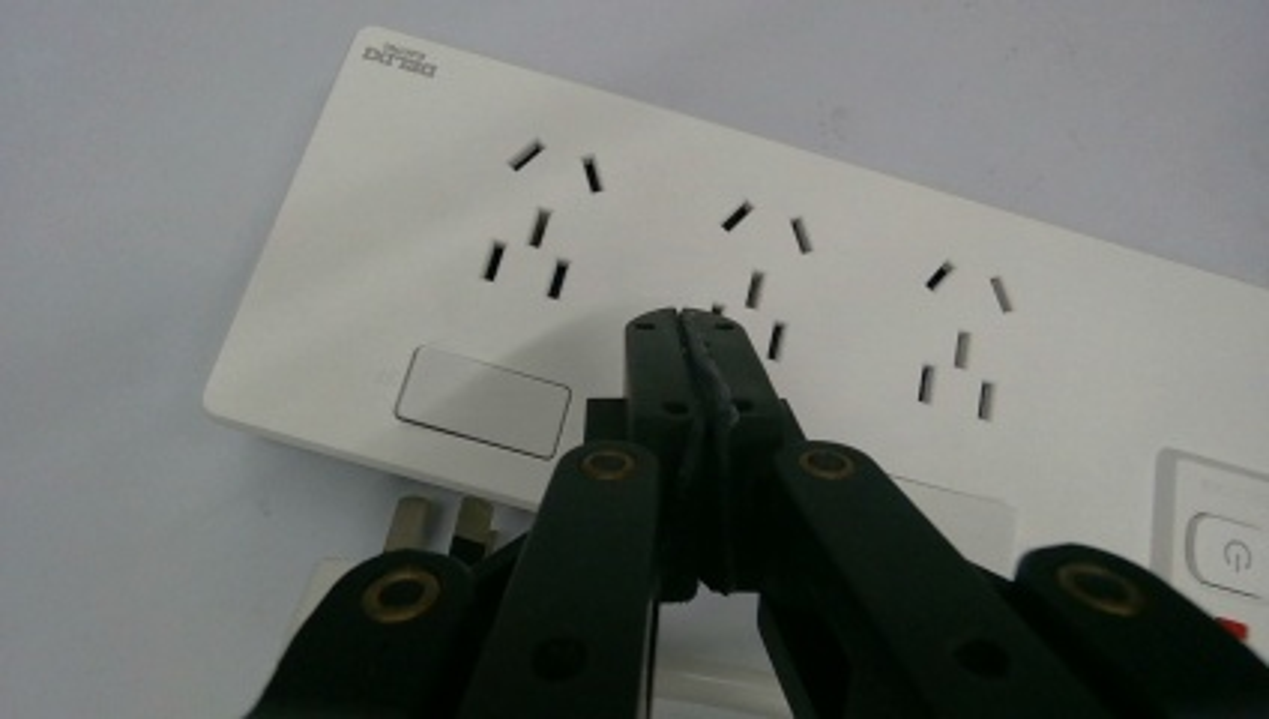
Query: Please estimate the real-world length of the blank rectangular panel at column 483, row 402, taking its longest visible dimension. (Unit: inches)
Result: 1.2 in
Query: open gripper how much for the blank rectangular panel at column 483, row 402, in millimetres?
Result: 14 mm
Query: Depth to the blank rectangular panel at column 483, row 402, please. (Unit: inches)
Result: 4.7 in
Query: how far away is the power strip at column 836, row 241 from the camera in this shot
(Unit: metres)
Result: 0.134 m
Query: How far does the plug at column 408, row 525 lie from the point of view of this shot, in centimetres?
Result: 12.9 cm
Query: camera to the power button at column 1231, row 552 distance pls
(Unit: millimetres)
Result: 125 mm
